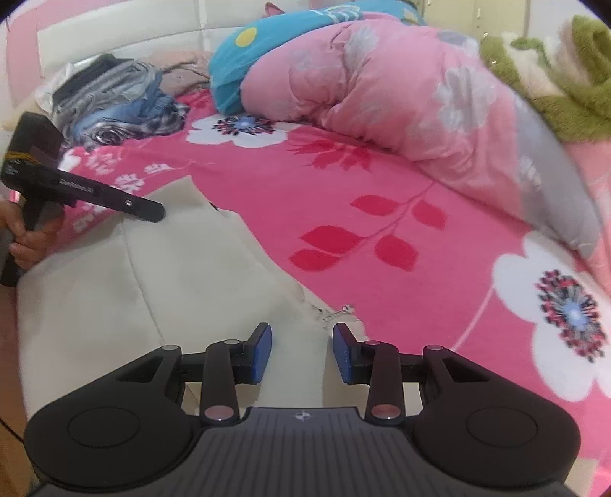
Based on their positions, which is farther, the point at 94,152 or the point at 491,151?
the point at 94,152

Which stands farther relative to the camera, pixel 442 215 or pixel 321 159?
pixel 321 159

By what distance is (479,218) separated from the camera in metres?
0.32

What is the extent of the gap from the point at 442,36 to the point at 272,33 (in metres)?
0.33

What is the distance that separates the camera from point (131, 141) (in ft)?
1.53

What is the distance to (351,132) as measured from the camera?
1.404 ft

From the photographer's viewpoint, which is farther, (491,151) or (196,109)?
(196,109)

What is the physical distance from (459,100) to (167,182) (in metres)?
0.41

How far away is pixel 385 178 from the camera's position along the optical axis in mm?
372

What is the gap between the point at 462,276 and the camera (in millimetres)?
257

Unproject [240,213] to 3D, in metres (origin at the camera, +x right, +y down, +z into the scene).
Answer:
(-0.068, -0.053, 0.308)

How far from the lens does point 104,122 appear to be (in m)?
0.43

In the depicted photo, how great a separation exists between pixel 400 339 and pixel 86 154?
0.65 metres

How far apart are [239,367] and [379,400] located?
4.5cm

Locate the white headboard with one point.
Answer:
[115, 42]

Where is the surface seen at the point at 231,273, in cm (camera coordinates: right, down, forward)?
(-4.5, 0.7, 17.8)

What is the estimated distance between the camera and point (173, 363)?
0.07 metres

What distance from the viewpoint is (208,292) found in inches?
6.66
